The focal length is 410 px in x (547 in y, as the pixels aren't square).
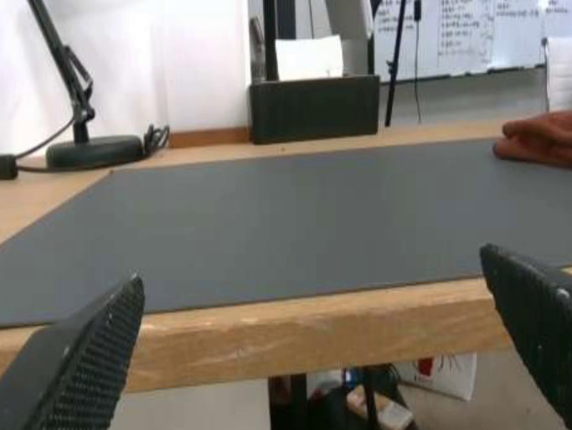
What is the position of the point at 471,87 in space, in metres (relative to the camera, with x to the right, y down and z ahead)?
(0.936, -0.478, 2.085)

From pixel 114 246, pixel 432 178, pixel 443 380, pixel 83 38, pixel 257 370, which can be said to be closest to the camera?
pixel 257 370

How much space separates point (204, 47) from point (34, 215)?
565 millimetres

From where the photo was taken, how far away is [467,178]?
0.41 m

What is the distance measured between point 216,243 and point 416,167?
270 millimetres

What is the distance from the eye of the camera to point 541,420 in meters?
1.27

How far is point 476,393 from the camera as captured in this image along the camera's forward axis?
1.38 m

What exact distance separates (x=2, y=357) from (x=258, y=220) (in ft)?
0.64

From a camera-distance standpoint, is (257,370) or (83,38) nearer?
(257,370)

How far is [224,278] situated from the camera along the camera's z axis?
24.4 centimetres

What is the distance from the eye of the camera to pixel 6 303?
0.741ft

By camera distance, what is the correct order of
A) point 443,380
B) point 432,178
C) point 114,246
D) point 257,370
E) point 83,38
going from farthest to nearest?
1. point 443,380
2. point 83,38
3. point 432,178
4. point 114,246
5. point 257,370

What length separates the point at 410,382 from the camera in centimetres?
143.3

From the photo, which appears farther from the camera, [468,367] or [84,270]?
[468,367]

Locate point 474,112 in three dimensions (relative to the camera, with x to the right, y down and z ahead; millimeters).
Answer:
(981, -396, 2154)

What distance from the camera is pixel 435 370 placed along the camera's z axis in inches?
56.64

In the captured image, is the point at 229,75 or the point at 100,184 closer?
the point at 100,184

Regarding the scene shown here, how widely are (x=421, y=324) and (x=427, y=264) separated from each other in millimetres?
39

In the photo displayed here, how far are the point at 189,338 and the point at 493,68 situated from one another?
218.9 centimetres

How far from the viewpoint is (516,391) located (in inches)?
54.41

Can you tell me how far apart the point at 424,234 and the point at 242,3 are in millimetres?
703

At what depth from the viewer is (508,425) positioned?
1.26 metres

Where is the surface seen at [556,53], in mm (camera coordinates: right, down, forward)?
(998, -446, 1535)
